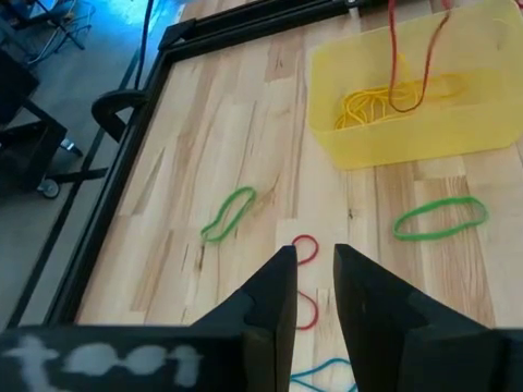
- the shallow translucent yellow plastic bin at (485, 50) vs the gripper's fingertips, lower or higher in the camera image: higher
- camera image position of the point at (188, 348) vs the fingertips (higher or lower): lower
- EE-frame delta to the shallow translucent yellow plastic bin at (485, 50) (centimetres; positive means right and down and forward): 18.6, -7.6, 27.9
